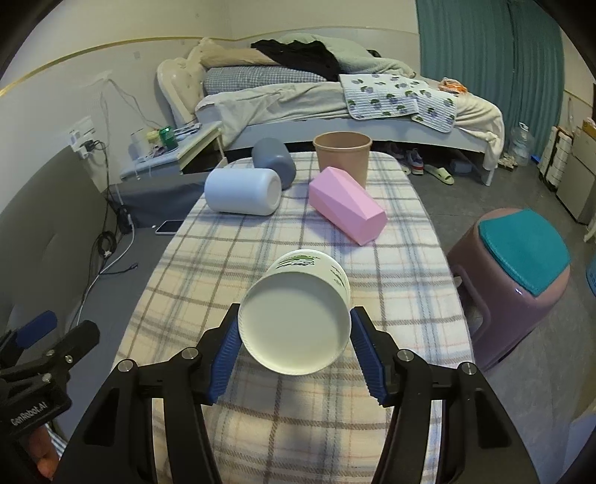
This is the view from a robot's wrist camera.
is the spot at pixel (251, 59) nearer to camera compared to the spot at pixel (276, 174) -> No
Camera-wise, the spot at pixel (310, 121) or the spot at pixel (410, 252), which is closer? -> The spot at pixel (410, 252)
The spot at pixel (276, 174) to the spot at pixel (251, 59), how far, in cm? -> 138.8 cm
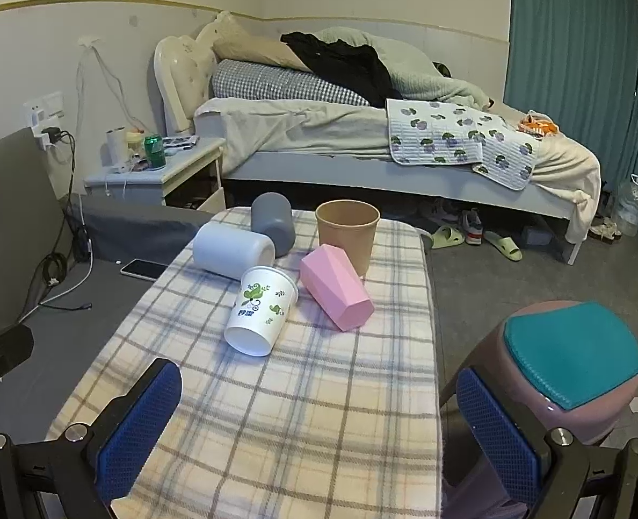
is the spot at pixel (260, 459) nearer to camera compared to the spot at pixel (108, 304) -> Yes
Camera-wise, the spot at pixel (204, 423) or the spot at pixel (502, 119), which is closer? -> The spot at pixel (204, 423)
The spot at pixel (260, 459) to the spot at pixel (96, 176), how far, in cm? -> 117.9 cm
